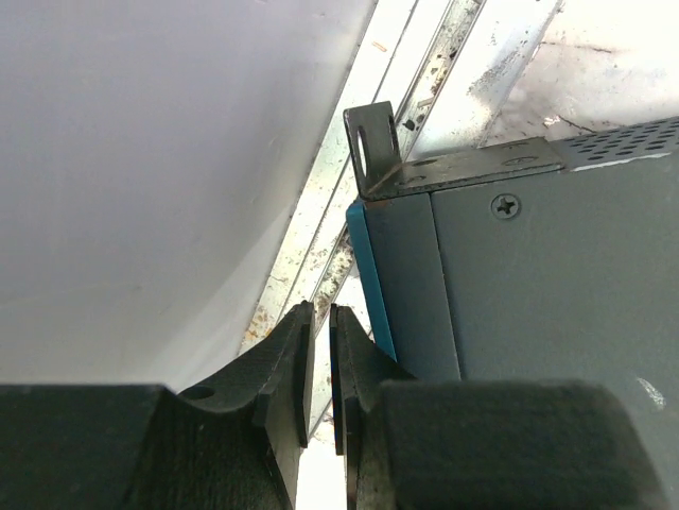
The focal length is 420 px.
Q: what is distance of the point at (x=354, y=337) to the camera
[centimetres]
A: 10.6 centimetres
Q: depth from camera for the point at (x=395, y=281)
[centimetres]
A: 9.8 centimetres
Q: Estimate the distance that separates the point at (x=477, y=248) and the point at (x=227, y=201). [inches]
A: 3.1 inches
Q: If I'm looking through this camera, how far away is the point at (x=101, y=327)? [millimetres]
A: 101 millimetres
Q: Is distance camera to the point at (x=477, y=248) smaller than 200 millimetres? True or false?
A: true
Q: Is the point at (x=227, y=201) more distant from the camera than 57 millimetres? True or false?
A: true
